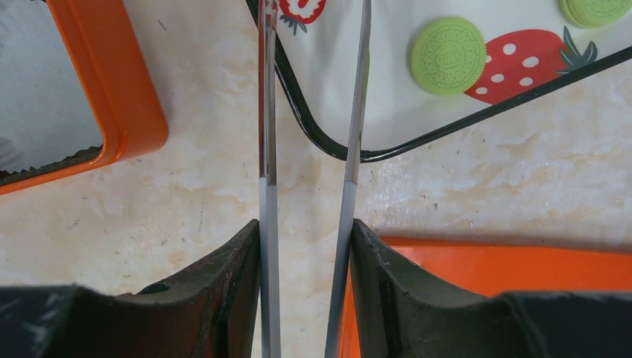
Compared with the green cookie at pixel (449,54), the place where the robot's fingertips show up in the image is lower.
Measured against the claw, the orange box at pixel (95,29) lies left.
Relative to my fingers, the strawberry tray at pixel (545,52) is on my right.
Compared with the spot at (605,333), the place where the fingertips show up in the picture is higher.
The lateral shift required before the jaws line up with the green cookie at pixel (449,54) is 8.2 centimetres right.
